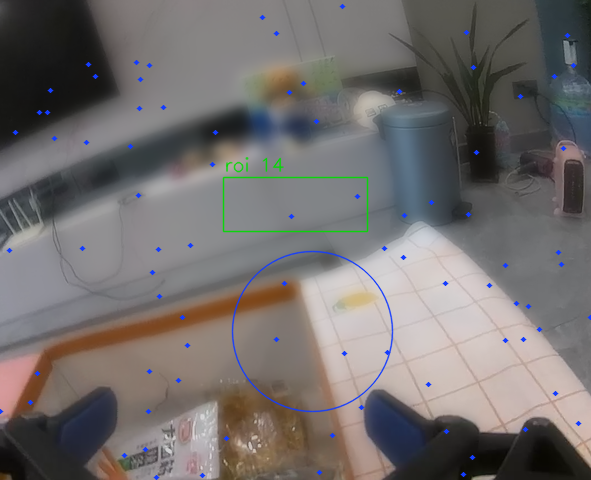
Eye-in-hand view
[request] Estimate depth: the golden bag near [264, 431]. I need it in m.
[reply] about 0.26 metres
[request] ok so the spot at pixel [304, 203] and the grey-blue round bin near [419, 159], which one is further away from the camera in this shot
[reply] the spot at pixel [304, 203]
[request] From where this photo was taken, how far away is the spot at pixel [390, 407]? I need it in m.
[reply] about 0.11 metres
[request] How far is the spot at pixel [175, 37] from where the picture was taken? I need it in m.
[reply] about 1.45 metres
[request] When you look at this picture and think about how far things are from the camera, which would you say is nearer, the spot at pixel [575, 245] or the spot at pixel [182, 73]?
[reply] the spot at pixel [575, 245]
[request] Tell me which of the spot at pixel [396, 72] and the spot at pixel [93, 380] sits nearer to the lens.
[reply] the spot at pixel [93, 380]
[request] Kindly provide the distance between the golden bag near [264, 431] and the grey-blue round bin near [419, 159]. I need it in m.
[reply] about 1.21 metres
